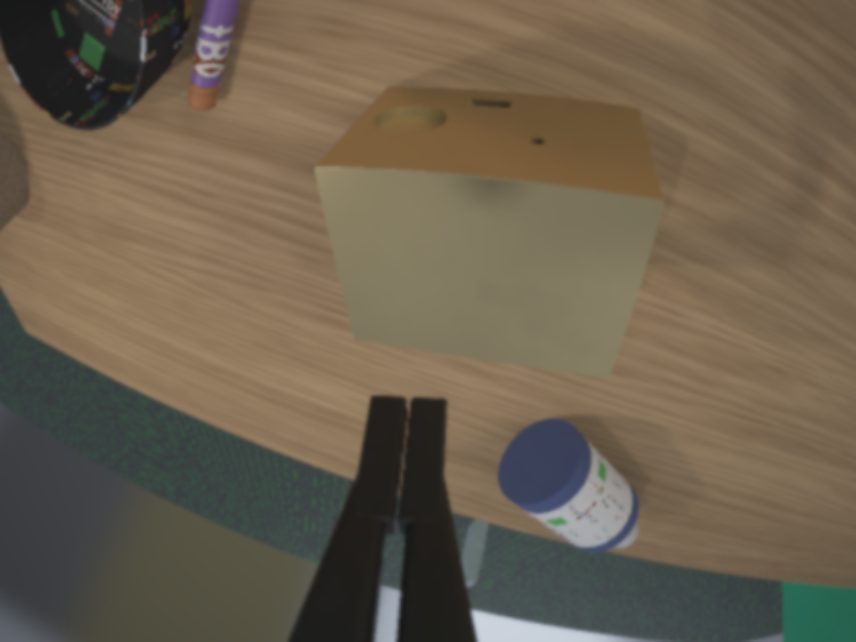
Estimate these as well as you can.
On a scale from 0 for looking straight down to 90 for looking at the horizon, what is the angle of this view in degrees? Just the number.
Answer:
49
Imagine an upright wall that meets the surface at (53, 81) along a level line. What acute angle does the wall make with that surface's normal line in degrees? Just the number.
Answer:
81
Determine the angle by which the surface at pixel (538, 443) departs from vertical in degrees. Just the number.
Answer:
0
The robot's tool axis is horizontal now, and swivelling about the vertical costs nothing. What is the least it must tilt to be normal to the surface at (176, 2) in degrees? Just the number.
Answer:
11
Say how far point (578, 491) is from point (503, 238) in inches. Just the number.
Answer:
8.1
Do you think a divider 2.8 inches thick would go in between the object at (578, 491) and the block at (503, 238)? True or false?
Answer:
True.
